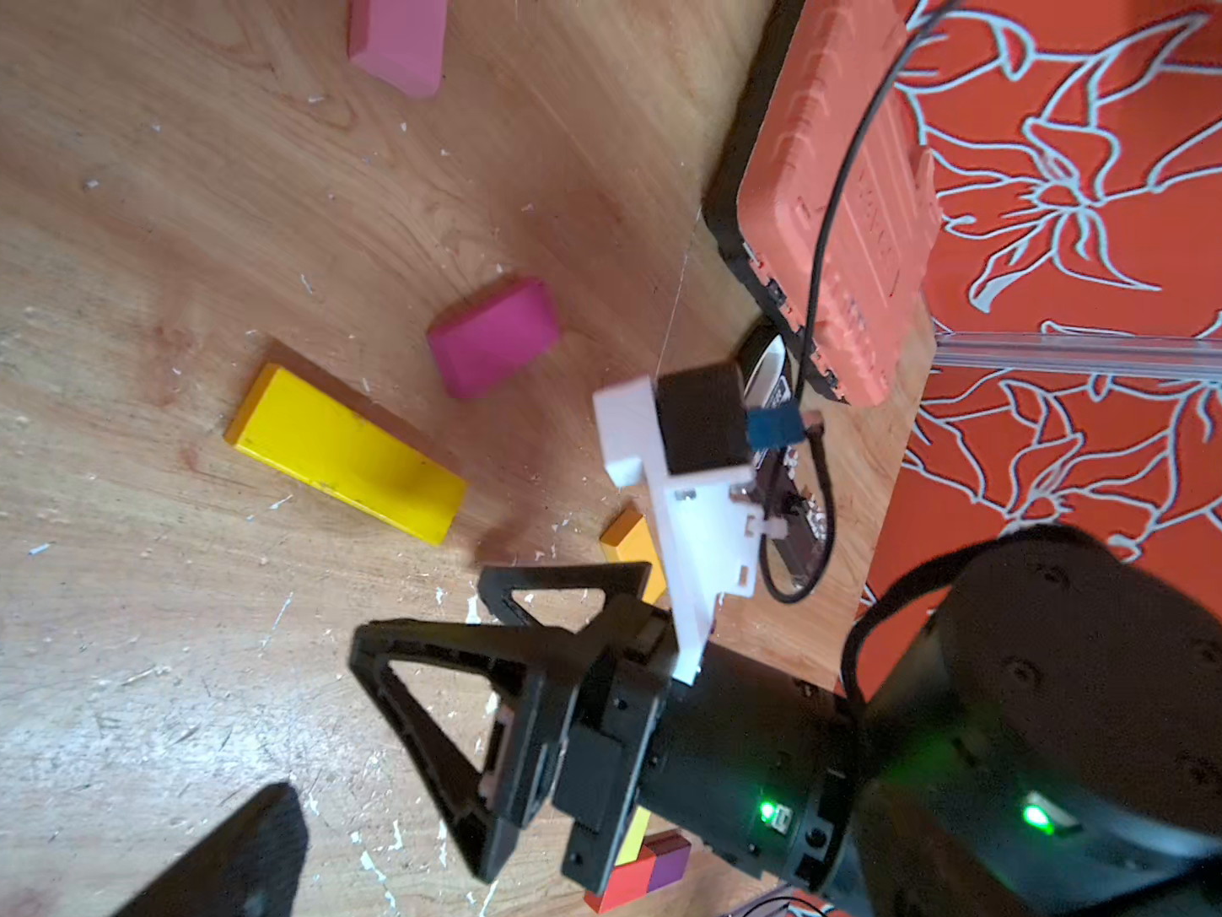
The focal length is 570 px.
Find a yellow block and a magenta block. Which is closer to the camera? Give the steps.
Yellow block: at (295, 430), depth ≈ 19.8 cm
Magenta block: at (492, 342), depth ≈ 24.9 cm
Comparison: 19.8 < 24.9
Answer: yellow block
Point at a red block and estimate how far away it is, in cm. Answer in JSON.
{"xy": [632, 876], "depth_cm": 42.2}
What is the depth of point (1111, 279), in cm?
62.3
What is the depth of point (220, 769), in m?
0.213
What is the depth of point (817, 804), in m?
0.164
